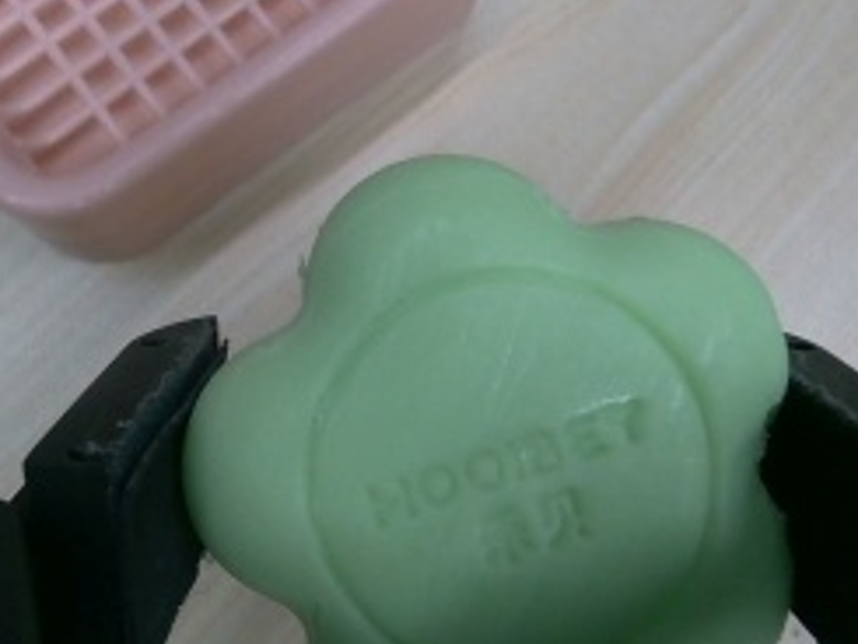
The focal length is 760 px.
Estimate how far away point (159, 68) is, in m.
0.161
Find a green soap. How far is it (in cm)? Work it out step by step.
Position in the image: (474, 453)
Endpoints: (186, 453), (760, 443)
Size in pixels = √((760 - 186)² + (453 - 443)²) = 574 px
Physical size ≈ 5.9 cm
Depth = focal length · physical size / size in pixels = 760 · 5.9 / 574 = 7.8 cm
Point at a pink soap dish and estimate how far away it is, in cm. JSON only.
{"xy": [117, 43], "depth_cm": 16.0}
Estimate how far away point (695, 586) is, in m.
0.076
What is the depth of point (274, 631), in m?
0.163
